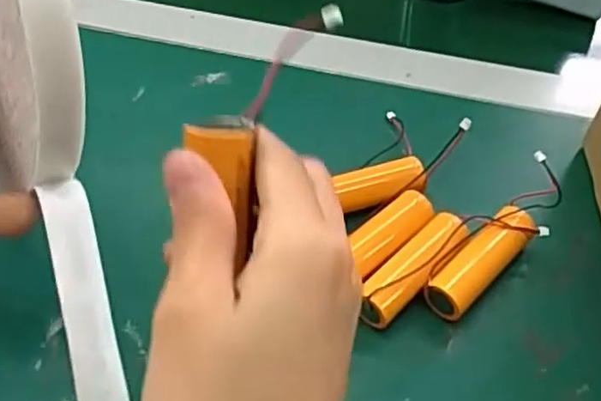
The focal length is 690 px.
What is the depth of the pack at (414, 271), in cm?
34.8
